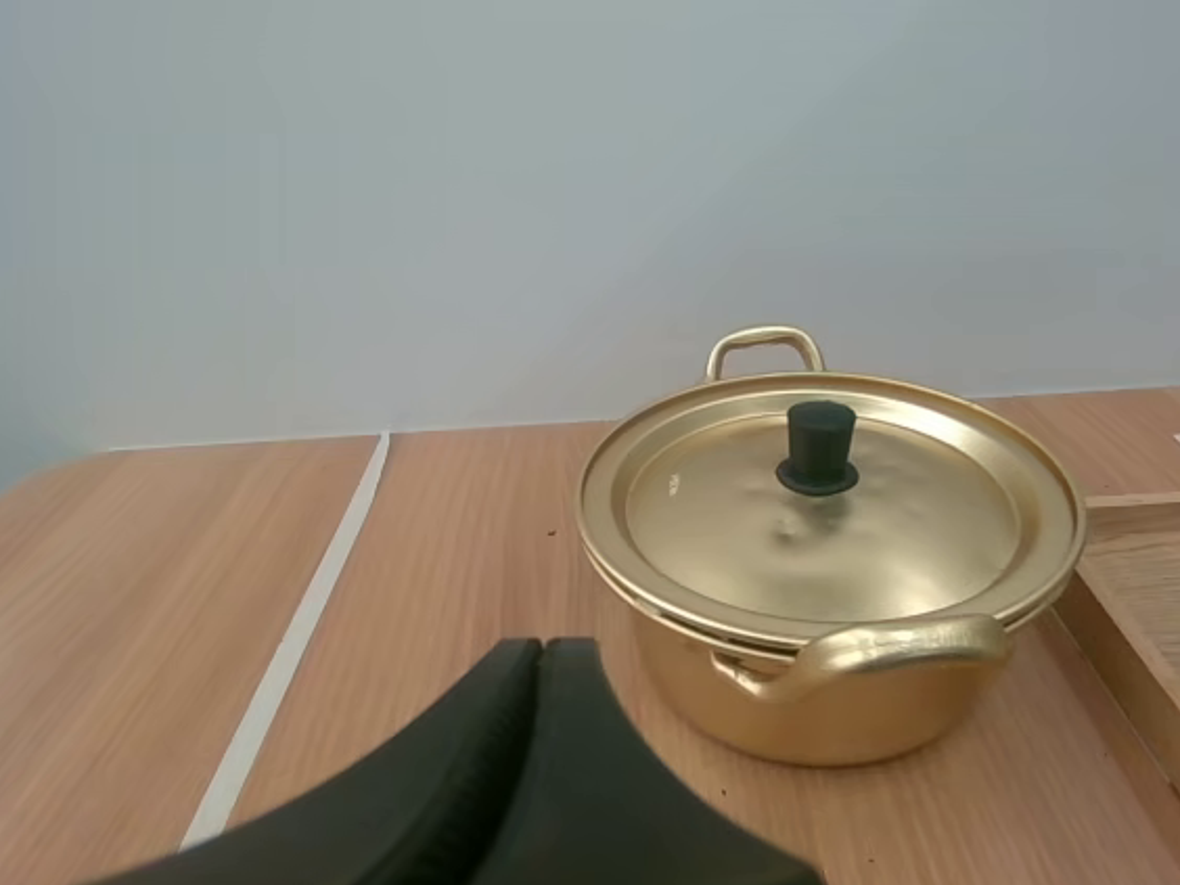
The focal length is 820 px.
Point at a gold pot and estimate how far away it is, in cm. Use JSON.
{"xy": [829, 601], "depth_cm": 23.8}
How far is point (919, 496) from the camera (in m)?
0.28
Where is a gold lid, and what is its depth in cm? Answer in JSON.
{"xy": [959, 522], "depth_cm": 26.6}
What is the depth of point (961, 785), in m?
0.27
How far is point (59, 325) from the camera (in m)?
0.47
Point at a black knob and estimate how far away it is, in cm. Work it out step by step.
Location: (821, 427)
Opposite edges: (818, 402), (818, 494)
Size in pixels = 494 − 402 = 92 px
Real size ≈ 3.1 cm
Depth = focal length × real size ÷ size in pixels = 820 × 3.1 ÷ 92 = 27.6 cm
